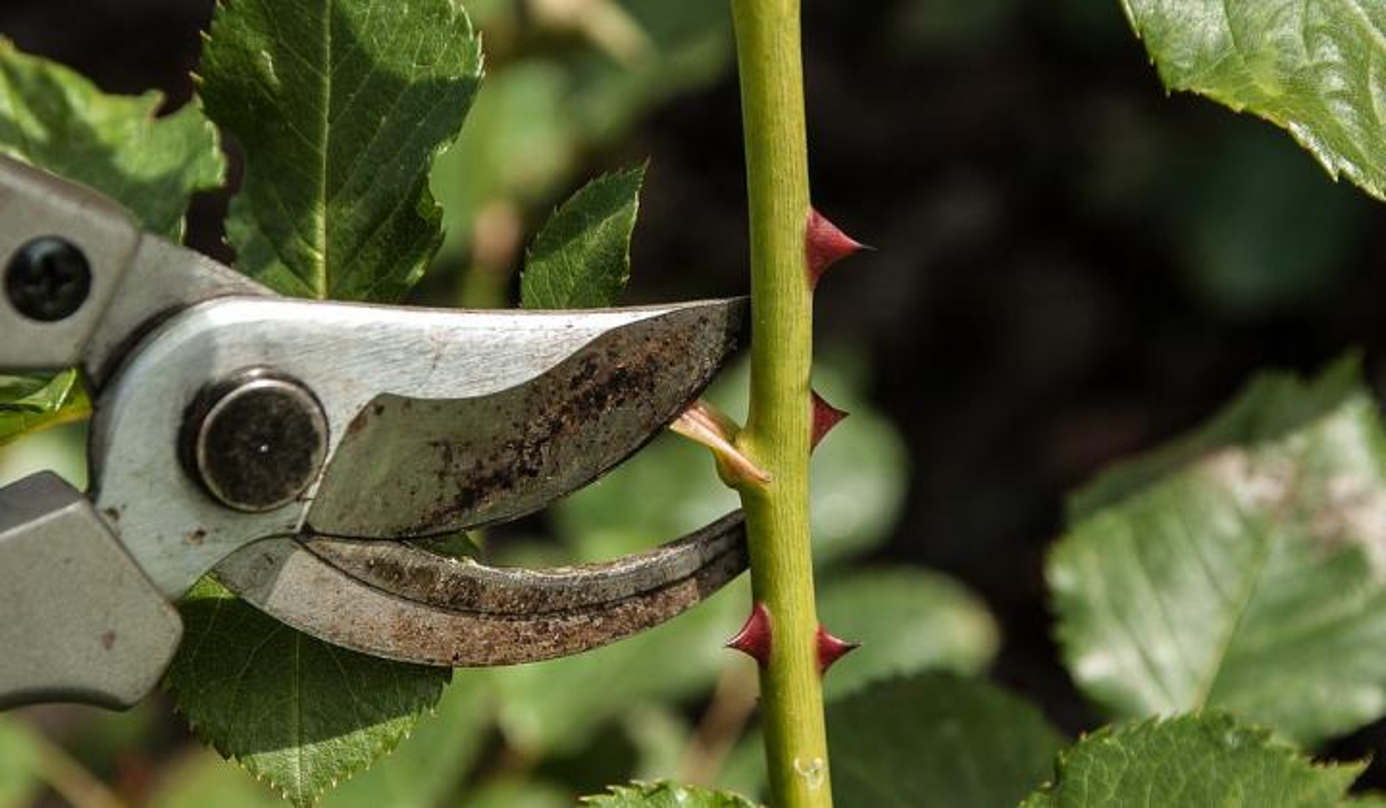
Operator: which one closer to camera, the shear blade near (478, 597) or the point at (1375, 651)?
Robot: shear blade near (478, 597)
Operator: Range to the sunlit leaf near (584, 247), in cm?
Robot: 31.5
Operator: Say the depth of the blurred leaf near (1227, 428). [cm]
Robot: 43.4
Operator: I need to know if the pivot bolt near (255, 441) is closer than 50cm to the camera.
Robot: Yep
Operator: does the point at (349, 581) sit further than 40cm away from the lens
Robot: Nope
